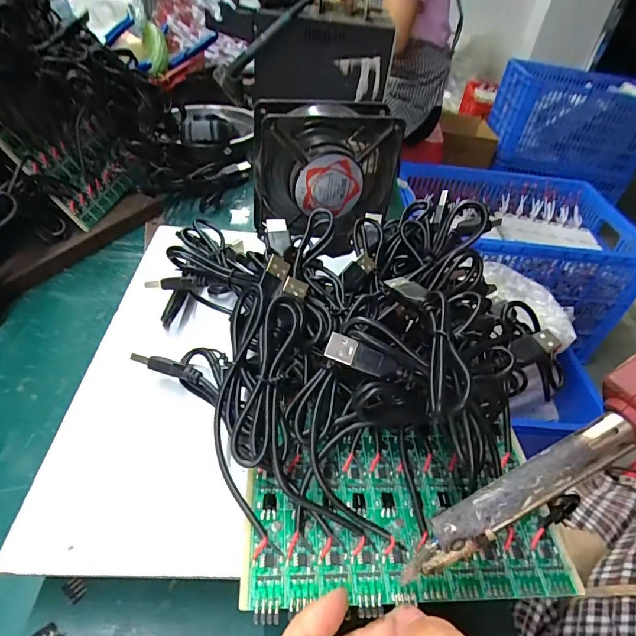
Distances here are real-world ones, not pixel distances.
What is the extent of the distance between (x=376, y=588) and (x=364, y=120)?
1.057 feet

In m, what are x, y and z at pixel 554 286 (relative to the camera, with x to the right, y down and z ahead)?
(0.670, -0.088, 1.246)

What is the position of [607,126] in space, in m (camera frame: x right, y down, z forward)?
(1.317, -0.872, 1.995)

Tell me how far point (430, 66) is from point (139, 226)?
1261mm

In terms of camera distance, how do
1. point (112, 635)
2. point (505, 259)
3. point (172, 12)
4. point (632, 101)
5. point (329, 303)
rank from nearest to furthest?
1. point (112, 635)
2. point (329, 303)
3. point (172, 12)
4. point (505, 259)
5. point (632, 101)

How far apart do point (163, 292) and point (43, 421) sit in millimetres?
100

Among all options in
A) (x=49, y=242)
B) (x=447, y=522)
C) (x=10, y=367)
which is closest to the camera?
(x=447, y=522)

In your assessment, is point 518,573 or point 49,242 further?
point 49,242

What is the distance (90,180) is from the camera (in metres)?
0.380

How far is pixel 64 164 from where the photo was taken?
362 mm

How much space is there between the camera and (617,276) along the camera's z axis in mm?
1220

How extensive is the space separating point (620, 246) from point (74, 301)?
142.1 cm

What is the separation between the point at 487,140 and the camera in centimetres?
207.1

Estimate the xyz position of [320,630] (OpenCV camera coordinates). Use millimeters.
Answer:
(1, 108, 152)

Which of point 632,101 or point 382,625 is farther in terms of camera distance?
point 632,101

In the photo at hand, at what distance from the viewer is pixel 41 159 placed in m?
0.344

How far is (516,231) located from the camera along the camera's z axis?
137.5cm

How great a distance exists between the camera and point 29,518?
0.185 meters

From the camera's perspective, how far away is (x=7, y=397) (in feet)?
0.862

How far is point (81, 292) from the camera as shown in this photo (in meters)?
0.337

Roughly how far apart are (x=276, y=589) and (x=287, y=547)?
16mm

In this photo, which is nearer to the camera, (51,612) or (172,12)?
(51,612)
